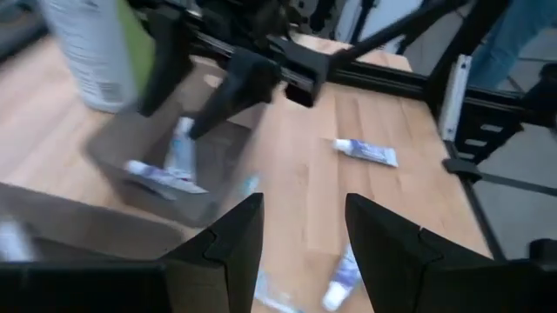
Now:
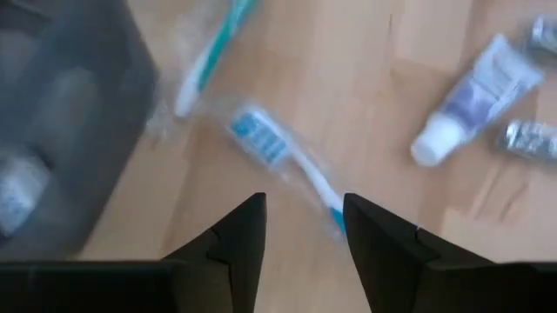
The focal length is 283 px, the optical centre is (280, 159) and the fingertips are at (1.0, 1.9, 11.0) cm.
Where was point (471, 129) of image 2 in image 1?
[349, 287]
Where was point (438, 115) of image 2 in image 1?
[331, 282]
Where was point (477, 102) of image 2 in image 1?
[350, 270]
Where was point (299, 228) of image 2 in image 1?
out of view
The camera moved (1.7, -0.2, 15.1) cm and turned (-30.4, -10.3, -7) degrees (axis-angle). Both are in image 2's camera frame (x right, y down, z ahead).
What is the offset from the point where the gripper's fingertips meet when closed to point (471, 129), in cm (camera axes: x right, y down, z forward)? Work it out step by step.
Same point in image 1: (349, 287)
Lens distortion: small
Corrected for the turn = (349, 287) rotated by (30.4, 10.3, 7) degrees = (391, 141)
Shift in x = 391 - 471 = -80 px
Pixels from centre = 391 - 280 = 111 px
Depth = (focal length * move right - pixels from centre * move ahead) / shift = (283 * 1.7 - 111 * 15.1) / (-80) = (481.1 - 1676.1) / (-80) = -1195 / (-80) = 14.9 cm
Right of the camera = (x - centre x) * depth / focal length = (471 - 280) * 14.9 / 283 = 10.1 cm
Down from the camera = (y - centre y) * depth / focal length = (129 - 159) * 14.9 / 283 = -1.6 cm
From the fingertips = (right, down, depth) - fingertips = (10.1, -1.6, 14.9) - (1.0, 1.9, 11.0) = (9.1, -3.5, 3.9) cm
Would closing now pinch that exact spot? no
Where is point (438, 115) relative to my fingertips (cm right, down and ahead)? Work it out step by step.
Same point in image 1: (331, 282)
Lens distortion: small
Corrected for the turn = (331, 282) rotated by (30.4, 10.3, 7) degrees = (374, 135)
Shift in x = 374 - 438 = -64 px
Pixels from centre = 374 - 280 = 94 px
Depth = (focal length * move right - pixels from centre * move ahead) / shift = (283 * 1.7 - 94 * 15.1) / (-64) = (481.1 - 1419.4) / (-64) = -938.3 / (-64) = 14.7 cm
Right of the camera = (x - centre x) * depth / focal length = (438 - 280) * 14.7 / 283 = 8.2 cm
Down from the camera = (y - centre y) * depth / focal length = (115 - 159) * 14.7 / 283 = -2.3 cm
From the fingertips = (right, down, depth) - fingertips = (8.2, -2.3, 14.7) - (1.0, 1.9, 11.0) = (7.2, -4.2, 3.7) cm
Would closing now pinch that exact spot? no
